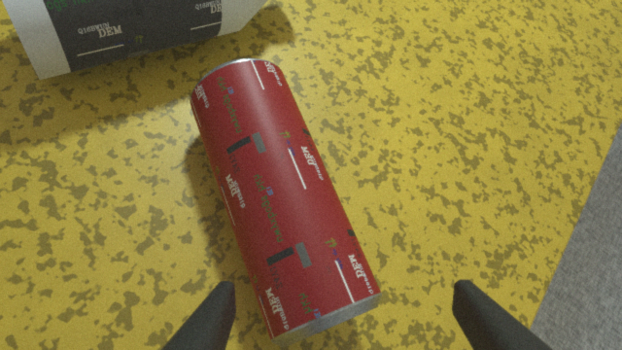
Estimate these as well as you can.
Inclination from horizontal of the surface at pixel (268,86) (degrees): 16
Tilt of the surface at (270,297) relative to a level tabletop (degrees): 64
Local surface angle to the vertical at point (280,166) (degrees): 83
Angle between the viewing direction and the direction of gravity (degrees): 30
